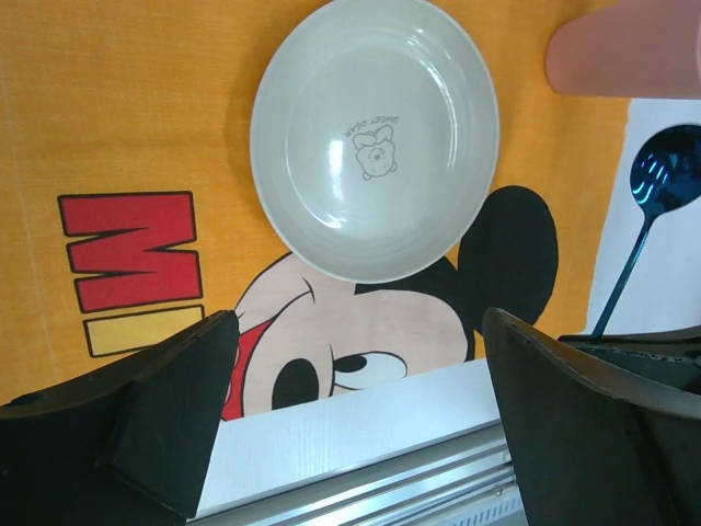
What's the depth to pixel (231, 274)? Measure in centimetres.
about 30.7 centimetres
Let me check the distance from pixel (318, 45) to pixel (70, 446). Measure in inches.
about 10.5 inches
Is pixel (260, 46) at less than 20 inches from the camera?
yes
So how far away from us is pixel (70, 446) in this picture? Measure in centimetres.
about 6.5 centimetres
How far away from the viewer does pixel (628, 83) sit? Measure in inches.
about 12.6 inches
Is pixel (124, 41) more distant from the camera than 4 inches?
yes
